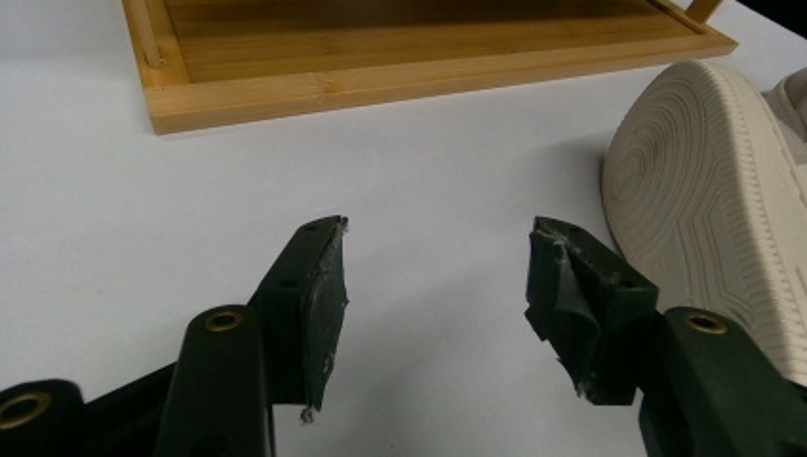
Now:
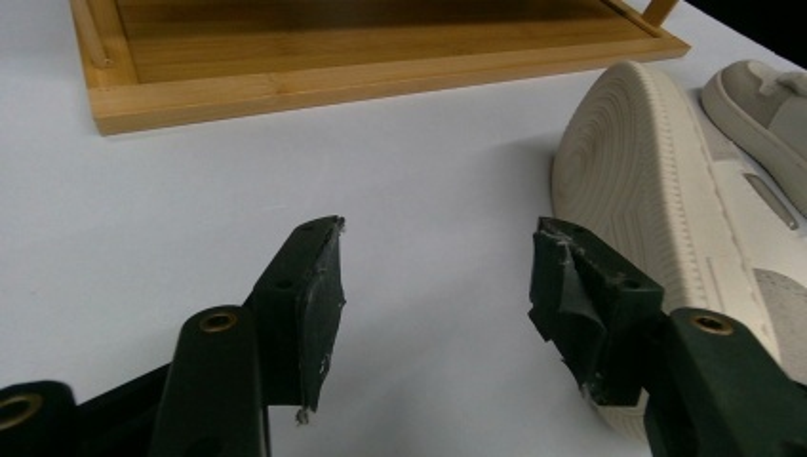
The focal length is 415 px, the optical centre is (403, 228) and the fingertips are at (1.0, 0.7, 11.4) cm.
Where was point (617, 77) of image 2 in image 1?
[681, 76]
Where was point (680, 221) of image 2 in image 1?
[763, 229]
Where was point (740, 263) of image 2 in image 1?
out of view
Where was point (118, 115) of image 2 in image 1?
[172, 114]
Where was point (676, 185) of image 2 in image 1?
[757, 190]
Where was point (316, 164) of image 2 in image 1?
[362, 163]
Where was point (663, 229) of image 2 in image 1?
[744, 237]
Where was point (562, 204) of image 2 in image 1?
[616, 208]
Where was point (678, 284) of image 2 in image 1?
[766, 295]
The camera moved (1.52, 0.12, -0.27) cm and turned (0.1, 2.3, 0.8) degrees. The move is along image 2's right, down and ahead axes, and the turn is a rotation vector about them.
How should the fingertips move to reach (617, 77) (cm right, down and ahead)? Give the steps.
In image 1: (681, 76)
Lens distortion: small
Without the rotation = (681, 76) rotated by (-0.1, -2.3, -0.8) degrees = (655, 77)
Shift in x = 655 − 617 = 38 px
Pixels from centre = 655 − 403 = 252 px
Depth = (focal length × move right − pixels from centre × move ahead) ÷ shift = (415 × 1.52 − 252 × (-0.27)) ÷ 38 = (630.8 − (-68.04)) ÷ 38 = 698.84 ÷ 38 = 18.4 cm
Right of the camera ≈ 9.6 cm
Down from the camera ≈ -6.8 cm
Offset = (right, down, depth) − fingertips = (9.6, -6.8, 18.4) − (1.0, 0.7, 11.4) = (8.6, -7.5, 7.0) cm
Is that point where the fingertips would close? no
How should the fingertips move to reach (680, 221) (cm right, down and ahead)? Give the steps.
In image 1: (763, 229)
Lens distortion: small
Without the rotation = (763, 229) rotated by (-0.1, -2.3, -0.8) degrees = (735, 225)
Shift in x = 735 − 680 = 55 px
Pixels from centre = 735 − 403 = 332 px
Depth = (focal length × move right − pixels from centre × move ahead) ÷ shift = (415 × 1.52 − 332 × (-0.27)) ÷ 55 = (630.8 − (-89.64)) ÷ 55 = 720.44 ÷ 55 = 13.1 cm
Right of the camera = (x − centre x) × depth ÷ focal length = (680 − 403) × 13.1 ÷ 415 = 8.7 cm
Down from the camera = (y − centre y) × depth ÷ focal length = (221 − 228) × 13.1 ÷ 415 = -0.2 cm
Offset = (right, down, depth) − fingertips = (8.7, -0.2, 13.1) − (1.0, 0.7, 11.4) = (7.7, -0.9, 1.7) cm
Is that point where the fingertips would close? no
